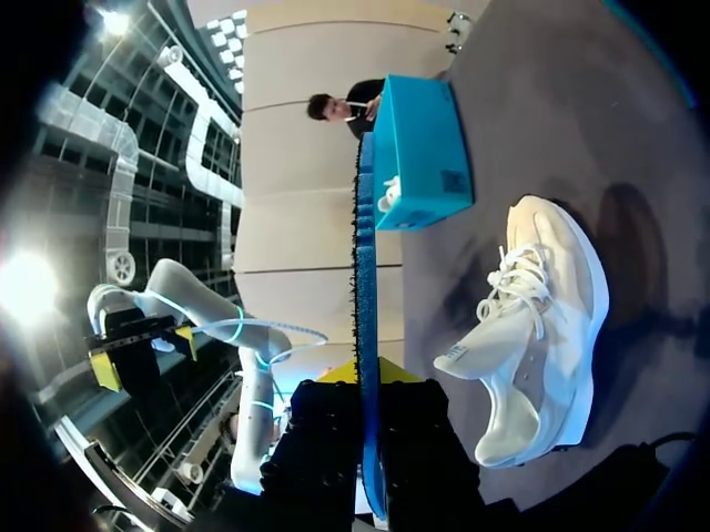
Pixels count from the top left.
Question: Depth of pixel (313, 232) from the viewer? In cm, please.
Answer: 173.9

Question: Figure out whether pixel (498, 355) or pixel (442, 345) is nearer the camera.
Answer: pixel (498, 355)

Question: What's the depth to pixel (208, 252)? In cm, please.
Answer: 556.4

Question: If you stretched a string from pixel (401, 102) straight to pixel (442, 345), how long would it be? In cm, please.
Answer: 57.6

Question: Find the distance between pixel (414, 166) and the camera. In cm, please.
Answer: 36.9

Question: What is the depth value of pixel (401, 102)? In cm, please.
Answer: 36.4

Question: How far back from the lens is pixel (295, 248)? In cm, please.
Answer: 170.2

